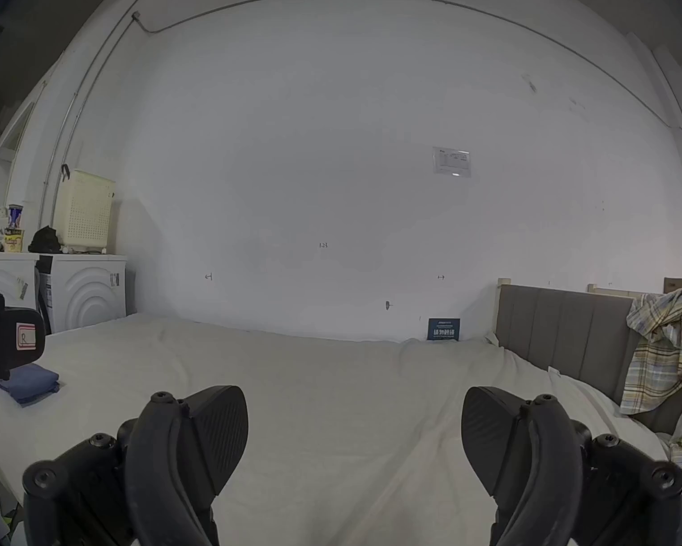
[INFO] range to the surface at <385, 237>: 126.8 cm
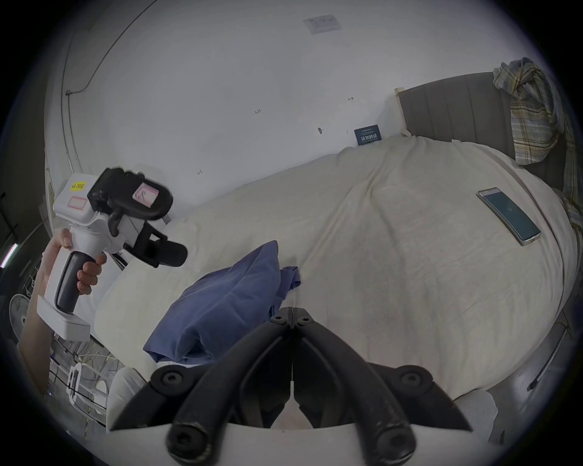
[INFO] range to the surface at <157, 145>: 111.6 cm
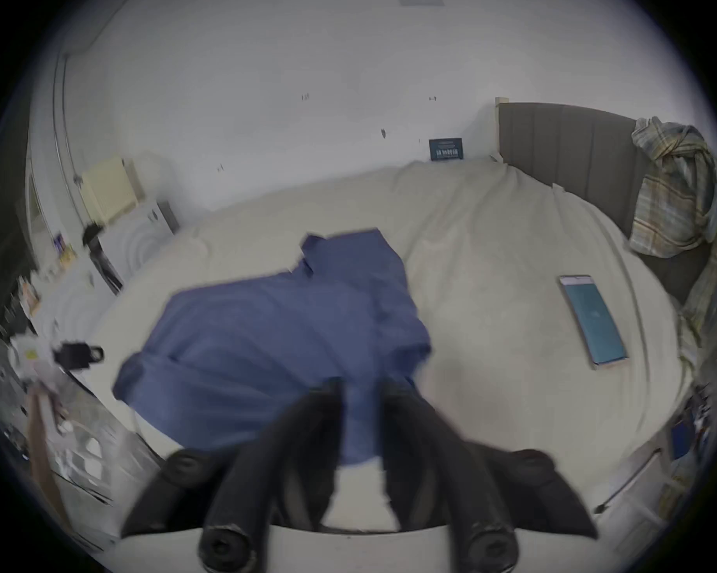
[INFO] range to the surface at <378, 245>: 42.2 cm
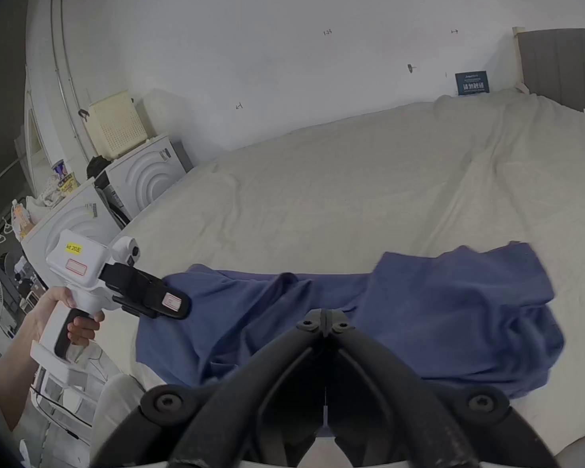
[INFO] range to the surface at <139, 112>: 151.0 cm
